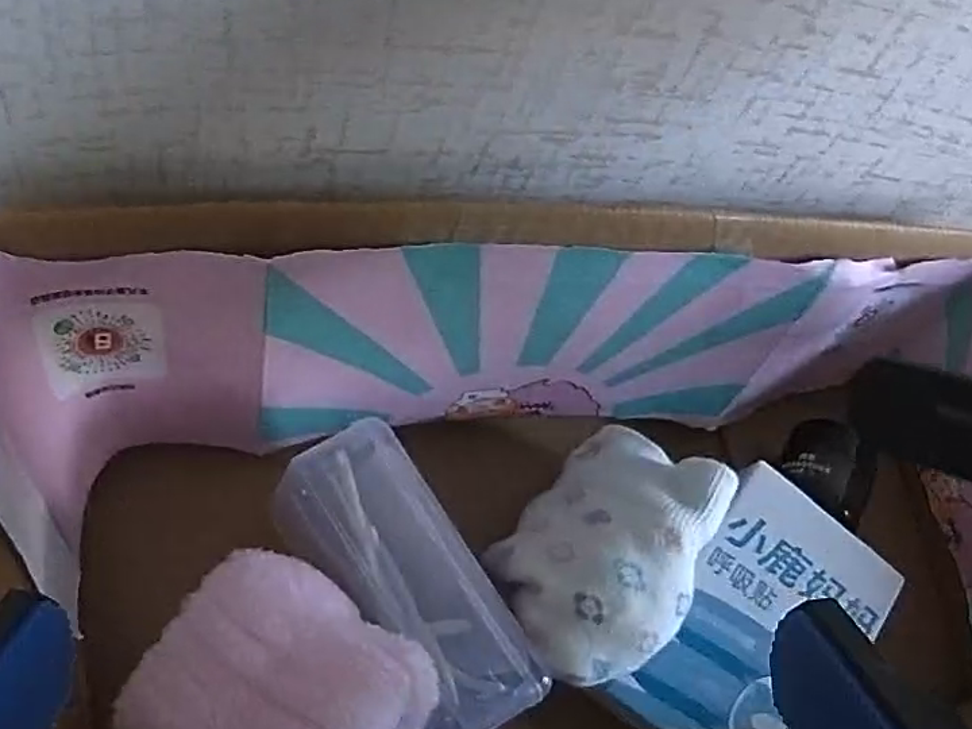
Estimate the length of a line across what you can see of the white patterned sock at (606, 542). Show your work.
True size ≈ 4.5 cm
Endpoints: (545, 489), (686, 613)
Size in the image = √((686 - 545)² + (613 - 489)²) = 188 px
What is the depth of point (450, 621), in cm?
17.8
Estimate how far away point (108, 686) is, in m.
0.195
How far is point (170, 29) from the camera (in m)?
0.127
